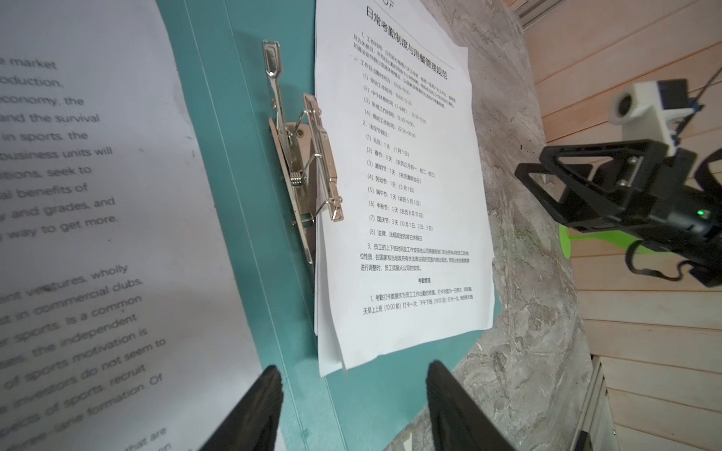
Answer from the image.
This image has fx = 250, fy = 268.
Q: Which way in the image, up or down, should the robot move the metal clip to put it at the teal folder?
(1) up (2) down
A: 2
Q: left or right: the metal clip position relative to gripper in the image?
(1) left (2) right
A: 1
